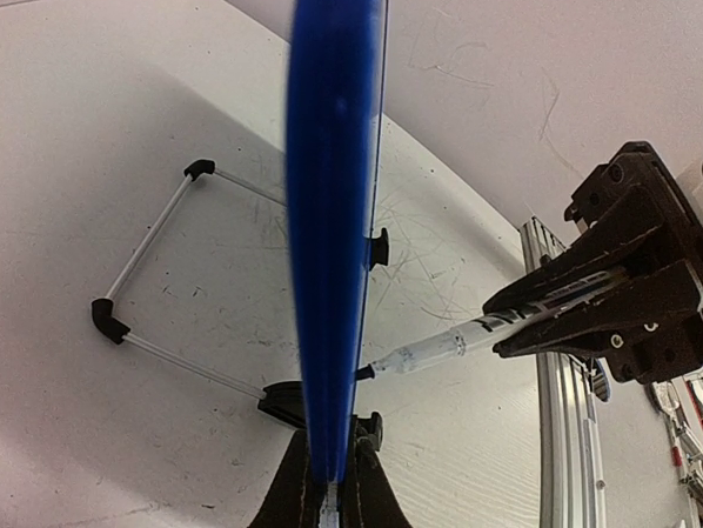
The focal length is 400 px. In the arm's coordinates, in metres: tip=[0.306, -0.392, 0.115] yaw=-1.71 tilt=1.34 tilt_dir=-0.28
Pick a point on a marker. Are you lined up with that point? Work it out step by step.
Marker: at (475, 334)
Going straight down, the gripper lands at: (211, 499)
Error right in the picture ≈ 0.032 m
Error up in the picture ≈ 0.029 m
Picture right, in the arm's axes = (cos(yaw), sin(yaw)) = (cos(-1.71), sin(-1.71)) = (-0.139, -0.990)
Picture up, in the arm's axes = (-sin(yaw), cos(yaw)) = (0.990, -0.139)
Move = error right × picture right + error up × picture up = 0.032 × (-0.139, -0.990) + 0.029 × (0.990, -0.139) = (0.024, -0.036) m
Target = tip + move = (0.306, -0.392) + (0.024, -0.036) = (0.330, -0.428) m
Distance to move = √(0.024² + (-0.036)²) = 0.043 m
Lined up (within 0.02 m)? 0.043 ≥ 0.02, so no
